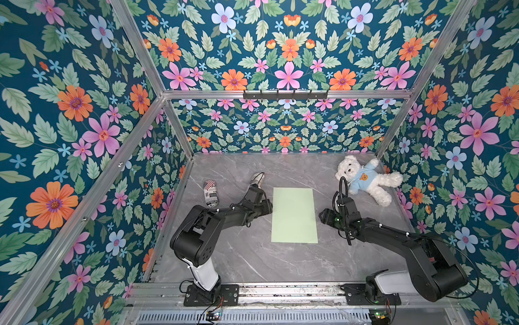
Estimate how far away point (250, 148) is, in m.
1.241
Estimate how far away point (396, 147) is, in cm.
111.3
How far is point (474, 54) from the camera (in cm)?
67.4
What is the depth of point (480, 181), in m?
0.663
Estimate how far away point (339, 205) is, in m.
0.741
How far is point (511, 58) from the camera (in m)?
0.572
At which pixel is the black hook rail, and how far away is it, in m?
(310, 96), 0.931 m
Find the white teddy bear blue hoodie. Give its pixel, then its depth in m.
(358, 176), 1.029 m
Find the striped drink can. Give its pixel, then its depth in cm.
(212, 198), 99.0 cm
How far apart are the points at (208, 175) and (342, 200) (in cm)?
74.8
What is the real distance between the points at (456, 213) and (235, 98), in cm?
105.8
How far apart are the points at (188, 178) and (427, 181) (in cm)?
120.5
